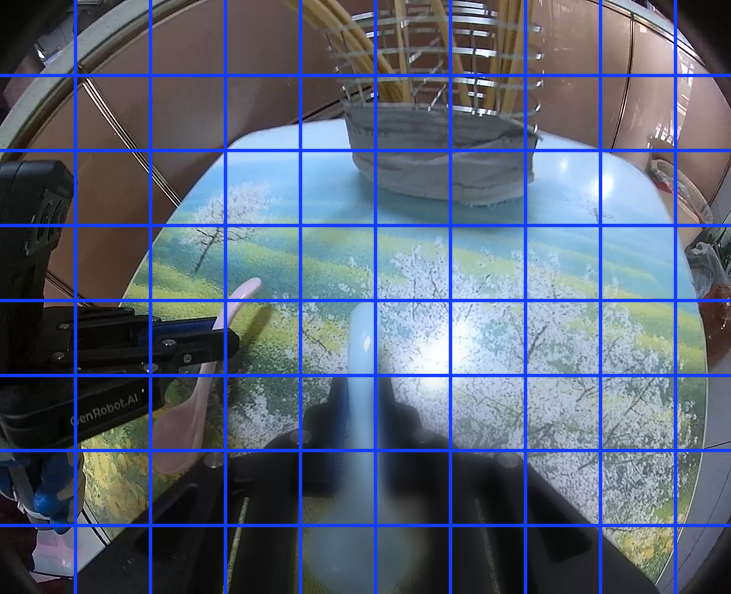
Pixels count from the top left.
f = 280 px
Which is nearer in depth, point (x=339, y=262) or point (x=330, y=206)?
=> Point (x=339, y=262).
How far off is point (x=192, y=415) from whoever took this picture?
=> 5.9 in.
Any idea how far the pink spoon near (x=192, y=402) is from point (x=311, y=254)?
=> 5.3 in.
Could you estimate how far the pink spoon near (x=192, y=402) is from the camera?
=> 6.0 in.
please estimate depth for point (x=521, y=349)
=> 5.4 in.
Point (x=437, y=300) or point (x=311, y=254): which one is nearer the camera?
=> Point (x=437, y=300).
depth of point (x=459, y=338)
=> 5.9 in.
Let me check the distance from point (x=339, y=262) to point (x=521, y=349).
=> 5.2 in.
